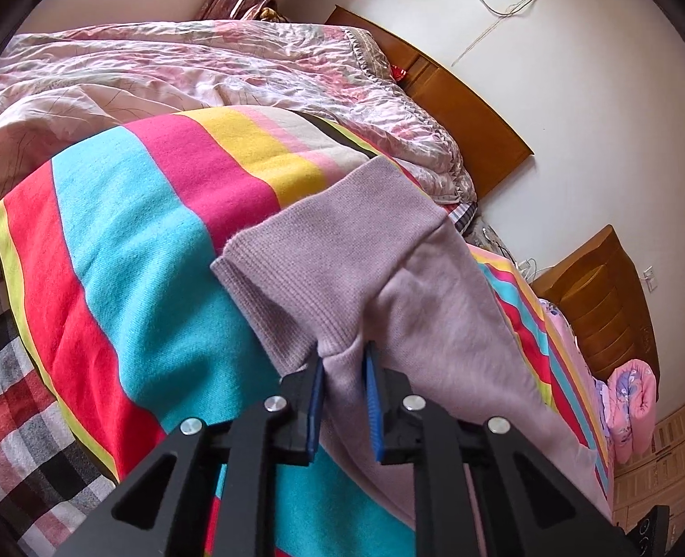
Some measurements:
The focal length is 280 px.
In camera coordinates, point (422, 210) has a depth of 16.8 cm.
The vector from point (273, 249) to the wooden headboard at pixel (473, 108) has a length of 156.8 cm.
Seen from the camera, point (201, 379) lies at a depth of 9.0 cm.
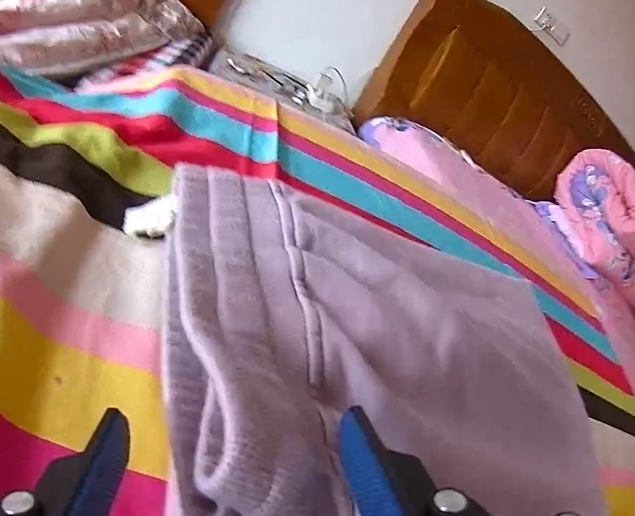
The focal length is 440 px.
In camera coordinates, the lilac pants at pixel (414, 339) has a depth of 20.6 cm.
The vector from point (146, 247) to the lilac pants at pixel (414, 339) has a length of 15.2 cm.
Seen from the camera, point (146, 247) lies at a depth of 23.3 cm.
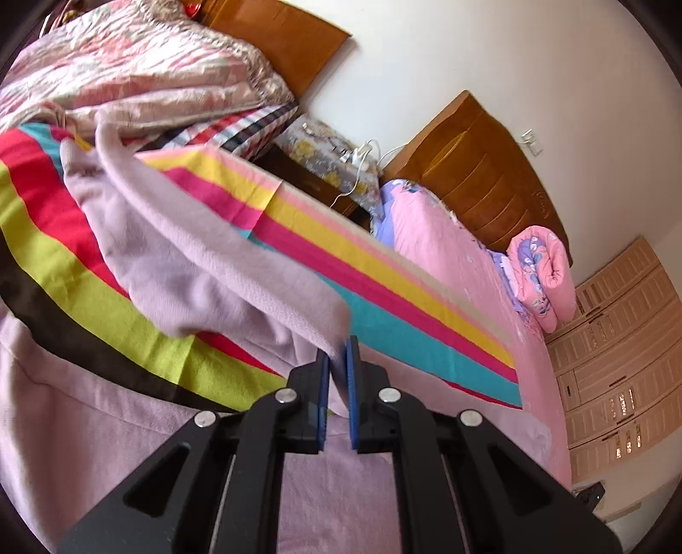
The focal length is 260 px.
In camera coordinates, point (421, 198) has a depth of 109.3 cm.
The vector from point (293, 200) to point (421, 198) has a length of 90.0 cm.
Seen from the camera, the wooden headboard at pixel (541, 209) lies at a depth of 135.4 cm.
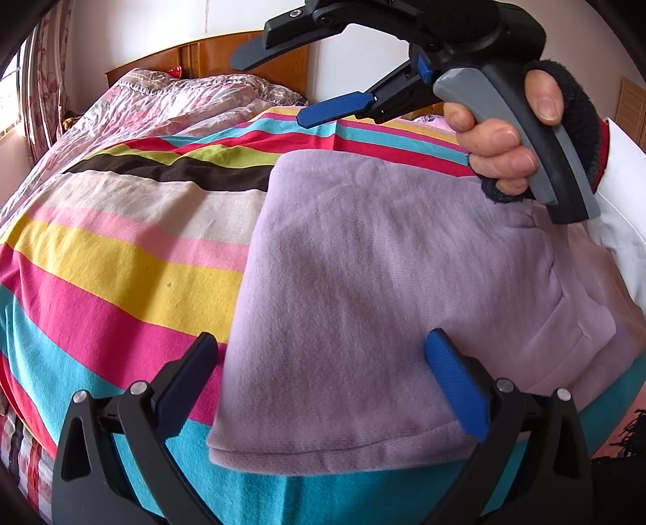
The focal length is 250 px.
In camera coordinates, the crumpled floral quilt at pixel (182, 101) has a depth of 89.0 cm.
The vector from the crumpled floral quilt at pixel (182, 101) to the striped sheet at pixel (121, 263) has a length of 124.3 cm.
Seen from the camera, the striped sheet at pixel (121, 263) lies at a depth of 13.0 cm.
